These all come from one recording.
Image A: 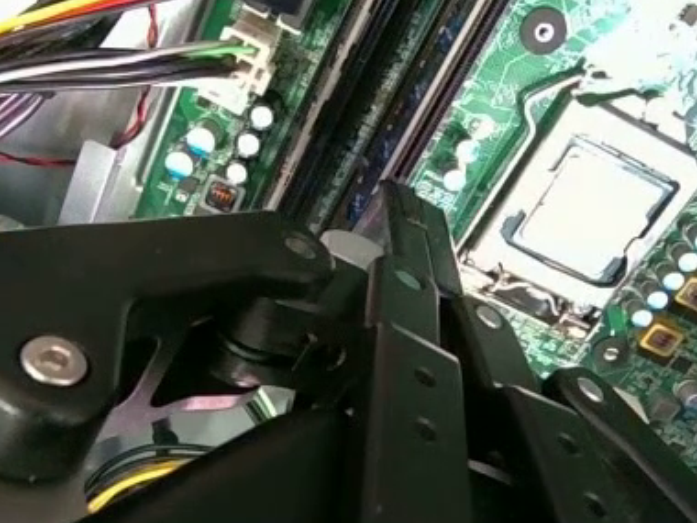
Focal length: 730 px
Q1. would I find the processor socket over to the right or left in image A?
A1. right

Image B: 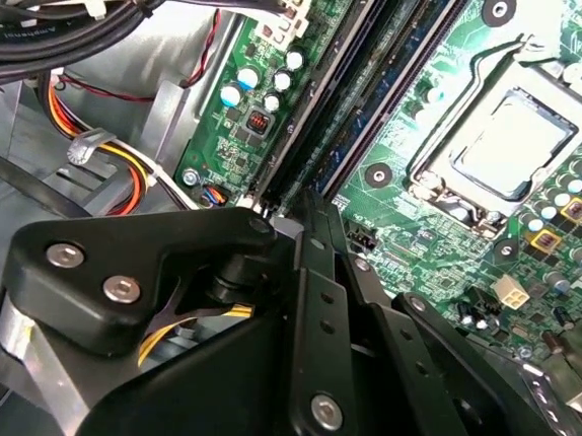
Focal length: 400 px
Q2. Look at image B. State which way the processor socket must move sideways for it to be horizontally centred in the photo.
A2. left

